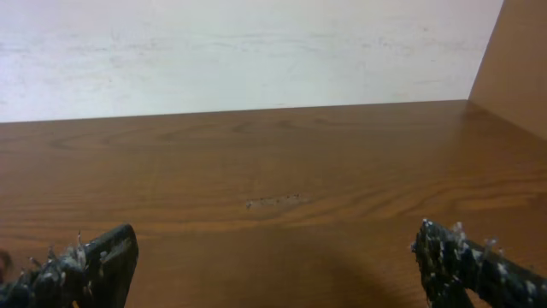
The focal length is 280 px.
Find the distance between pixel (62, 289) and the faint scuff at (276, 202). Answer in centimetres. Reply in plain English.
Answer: It comes to 30cm.
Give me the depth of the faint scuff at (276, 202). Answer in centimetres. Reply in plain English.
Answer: It's roughly 36cm from the lens.
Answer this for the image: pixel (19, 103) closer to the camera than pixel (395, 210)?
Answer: no
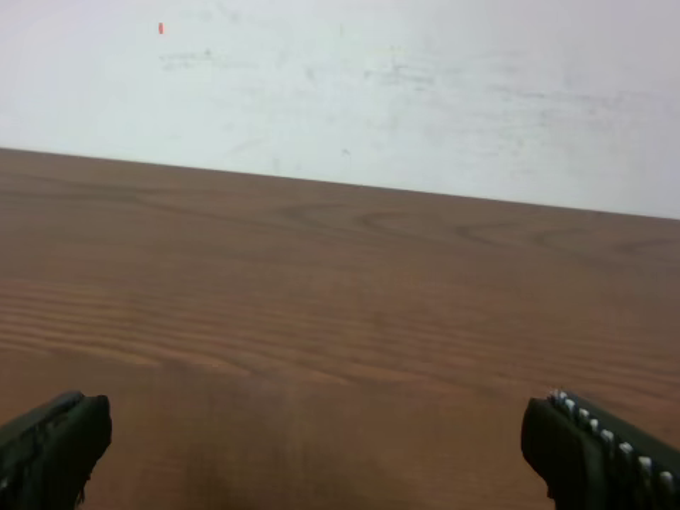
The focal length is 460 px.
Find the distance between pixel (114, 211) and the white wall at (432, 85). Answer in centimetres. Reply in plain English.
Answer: It comes to 39cm.
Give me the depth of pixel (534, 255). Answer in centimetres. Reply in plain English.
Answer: It's roughly 51cm from the lens.
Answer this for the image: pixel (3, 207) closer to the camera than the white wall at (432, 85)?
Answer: yes
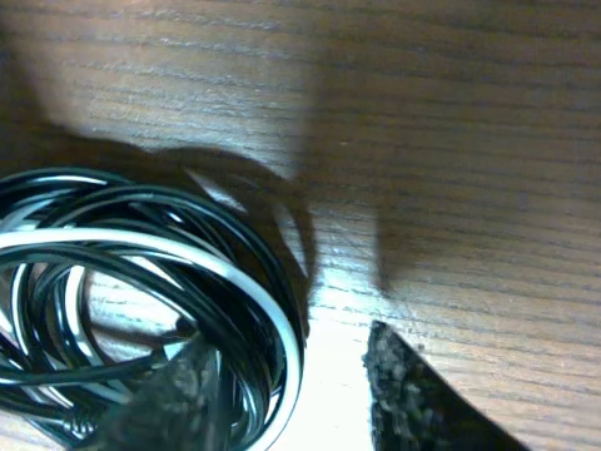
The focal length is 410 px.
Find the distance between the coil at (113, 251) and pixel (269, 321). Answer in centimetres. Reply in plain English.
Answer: It comes to 4cm.
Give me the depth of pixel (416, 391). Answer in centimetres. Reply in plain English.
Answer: It's roughly 7cm from the lens.
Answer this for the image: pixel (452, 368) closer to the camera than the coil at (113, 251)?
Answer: no
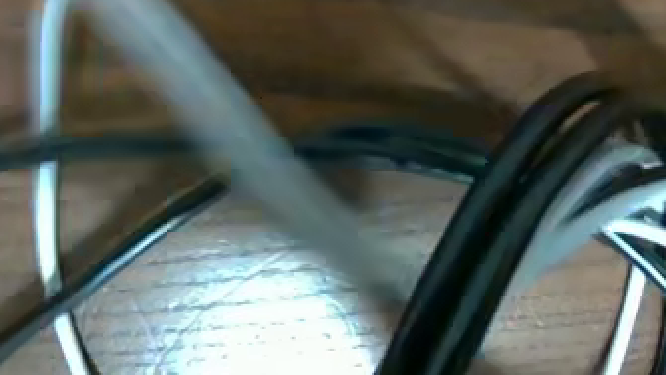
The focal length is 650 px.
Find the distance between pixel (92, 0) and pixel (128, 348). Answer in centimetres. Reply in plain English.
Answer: It comes to 7cm.
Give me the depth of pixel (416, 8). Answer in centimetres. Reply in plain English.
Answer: It's roughly 12cm from the lens.
